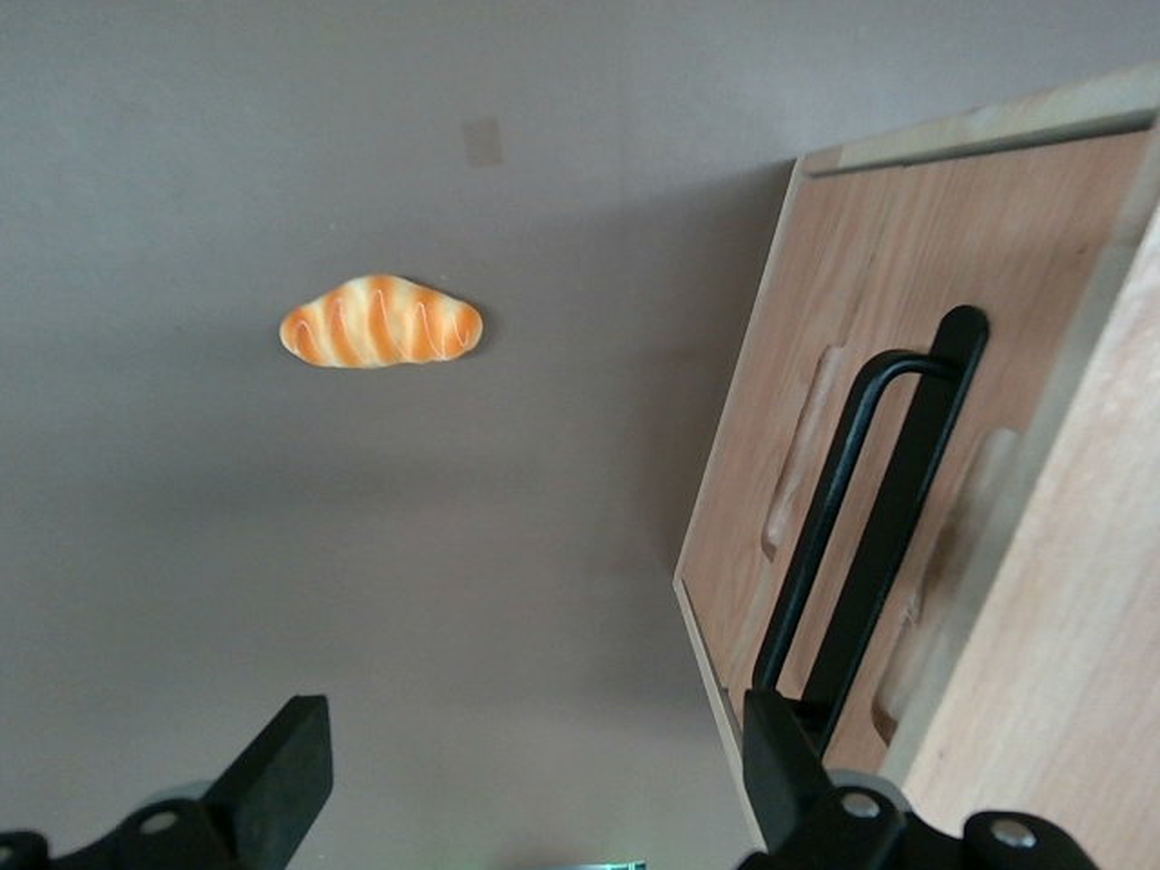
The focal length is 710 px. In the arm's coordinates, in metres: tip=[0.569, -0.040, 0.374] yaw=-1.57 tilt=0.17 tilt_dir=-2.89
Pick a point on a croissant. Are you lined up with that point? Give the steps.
Croissant: at (383, 321)
Spot straight below the gripper: (544, 353)
Error right in the picture ~ -0.106 m
Error up in the picture ~ 0.031 m
Picture right, in the arm's axes = (cos(yaw), sin(yaw)) = (cos(-1.57), sin(-1.57)) = (0.001, -1.000)
Picture up, in the arm's axes = (-sin(yaw), cos(yaw)) = (1.000, 0.001)
Move = error right * picture right + error up * picture up = -0.106 * (0.001, -1.000) + 0.031 * (1.000, 0.001) = (0.031, 0.106) m
Target = tip + move = (0.569, -0.040) + (0.031, 0.106) = (0.600, 0.066) m
Length of the move = sqrt(0.031**2 + 0.106**2) = 0.110 m
Lined up (within 0.02 m)? 0.110 >= 0.02, so no
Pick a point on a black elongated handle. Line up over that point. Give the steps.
Black elongated handle: at (879, 526)
Spot straight below the gripper: (544, 353)
Error right in the picture ~ 0.142 m
Error up in the picture ~ -0.026 m
Picture right, in the arm's axes = (cos(yaw), sin(yaw)) = (cos(-1.57), sin(-1.57)) = (0.001, -1.000)
Picture up, in the arm's axes = (-sin(yaw), cos(yaw)) = (1.000, 0.001)
Move = error right * picture right + error up * picture up = 0.142 * (0.001, -1.000) + (-0.026) * (1.000, 0.001) = (-0.026, -0.142) m
Target = tip + move = (0.569, -0.040) + (-0.026, -0.142) = (0.543, -0.182) m
Length of the move = sqrt((-0.026)**2 + (-0.142)**2) = 0.144 m
Already lined up (within 0.02 m)? 0.144 >= 0.02, so no
